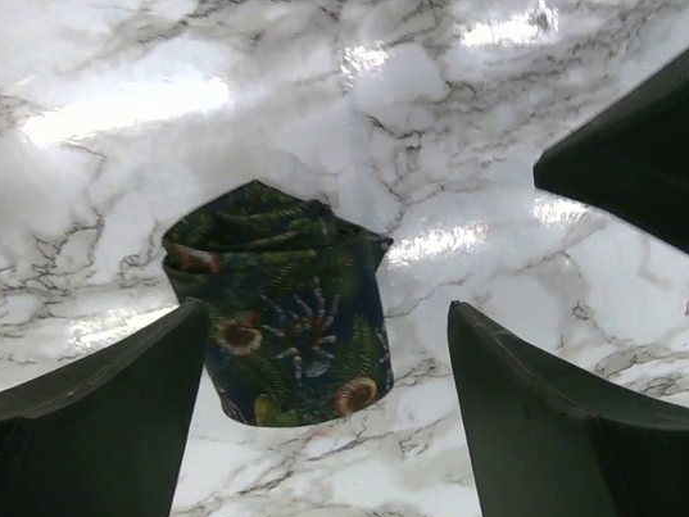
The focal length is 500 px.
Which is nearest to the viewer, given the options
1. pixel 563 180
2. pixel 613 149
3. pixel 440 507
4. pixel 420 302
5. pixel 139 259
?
pixel 613 149

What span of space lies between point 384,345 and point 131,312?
0.119 metres

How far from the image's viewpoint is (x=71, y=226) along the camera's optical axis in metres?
0.221

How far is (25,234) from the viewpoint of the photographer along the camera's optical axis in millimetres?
219

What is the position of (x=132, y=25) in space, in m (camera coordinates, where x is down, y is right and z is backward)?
(-0.096, -0.087, -0.204)

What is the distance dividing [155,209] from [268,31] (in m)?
0.093

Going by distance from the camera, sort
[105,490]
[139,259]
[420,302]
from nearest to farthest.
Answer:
[105,490], [139,259], [420,302]

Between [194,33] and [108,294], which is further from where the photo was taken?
[108,294]

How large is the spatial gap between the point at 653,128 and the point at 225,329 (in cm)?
15.5

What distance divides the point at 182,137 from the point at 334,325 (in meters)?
0.106

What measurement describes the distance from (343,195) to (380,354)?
3.03 inches

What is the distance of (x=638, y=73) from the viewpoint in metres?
0.245

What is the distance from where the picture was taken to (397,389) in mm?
268

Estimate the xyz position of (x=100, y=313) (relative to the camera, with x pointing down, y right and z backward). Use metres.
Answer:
(0.026, -0.113, -0.233)

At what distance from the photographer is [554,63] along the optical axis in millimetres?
237

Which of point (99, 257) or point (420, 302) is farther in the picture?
point (420, 302)

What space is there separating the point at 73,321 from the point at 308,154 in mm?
133

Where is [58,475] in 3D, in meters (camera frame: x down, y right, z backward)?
(0.032, -0.043, -0.075)

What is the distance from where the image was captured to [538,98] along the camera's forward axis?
0.240 metres

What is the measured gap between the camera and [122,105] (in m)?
0.212

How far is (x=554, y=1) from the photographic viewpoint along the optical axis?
230mm

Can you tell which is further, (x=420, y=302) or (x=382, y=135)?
(x=420, y=302)

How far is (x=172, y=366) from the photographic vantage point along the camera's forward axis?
12.1 centimetres
